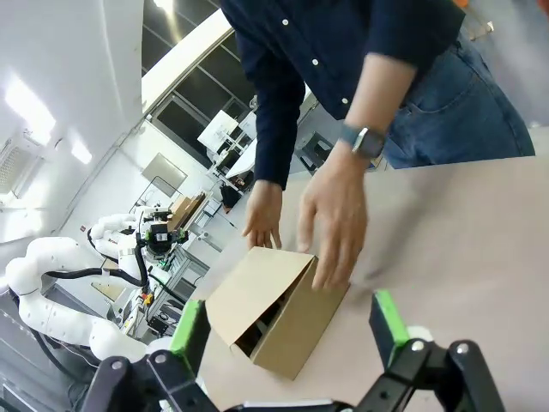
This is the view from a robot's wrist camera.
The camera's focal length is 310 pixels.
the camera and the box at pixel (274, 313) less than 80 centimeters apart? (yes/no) Yes
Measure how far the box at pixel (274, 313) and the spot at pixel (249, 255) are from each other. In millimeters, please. It comes to 222 millimeters.
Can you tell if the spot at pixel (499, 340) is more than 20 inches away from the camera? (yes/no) No
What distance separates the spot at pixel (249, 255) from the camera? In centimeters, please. Roughly 66.2 centimeters.
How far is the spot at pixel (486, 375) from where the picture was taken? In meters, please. 0.073 meters from the camera.
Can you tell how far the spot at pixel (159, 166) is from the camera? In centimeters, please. Looks like 595.2 centimeters.
